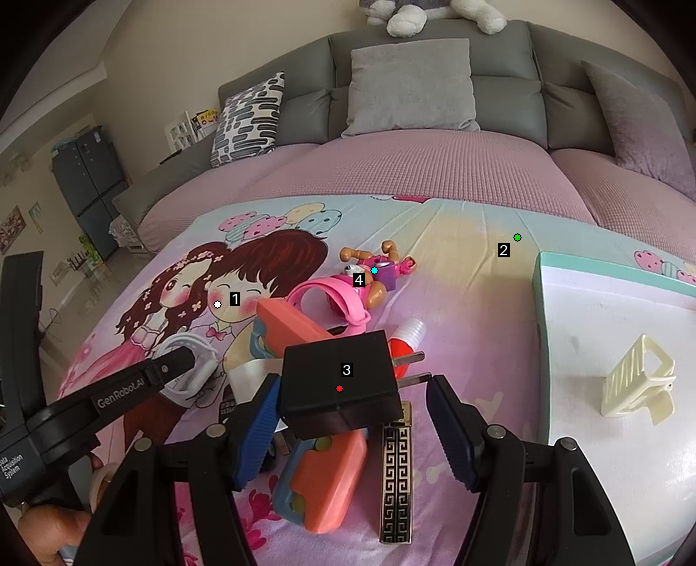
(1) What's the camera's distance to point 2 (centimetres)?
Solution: About 22.7 cm from the camera.
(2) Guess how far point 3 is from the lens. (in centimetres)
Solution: Maybe 10.5 cm.
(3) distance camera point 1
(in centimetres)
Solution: 25.8 cm, roughly.
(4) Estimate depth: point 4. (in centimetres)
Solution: Somewhere near 20.4 cm.
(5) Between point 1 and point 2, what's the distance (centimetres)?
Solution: Close to 31.8 cm.
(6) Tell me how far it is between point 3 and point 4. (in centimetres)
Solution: roughly 11.8 cm
